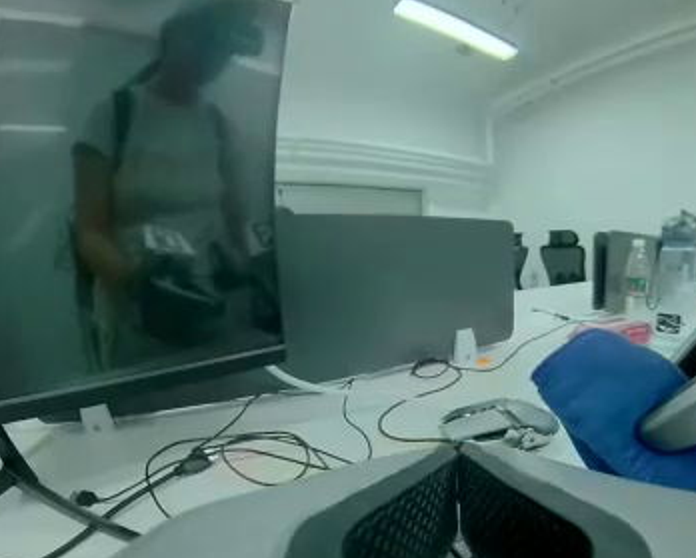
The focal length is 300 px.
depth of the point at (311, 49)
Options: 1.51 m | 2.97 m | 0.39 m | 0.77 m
2.97 m
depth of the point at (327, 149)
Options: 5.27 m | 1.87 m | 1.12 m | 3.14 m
3.14 m
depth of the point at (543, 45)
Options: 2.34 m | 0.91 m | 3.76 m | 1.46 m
2.34 m
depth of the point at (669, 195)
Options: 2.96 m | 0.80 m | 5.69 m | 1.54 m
1.54 m
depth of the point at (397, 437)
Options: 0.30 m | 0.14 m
0.30 m
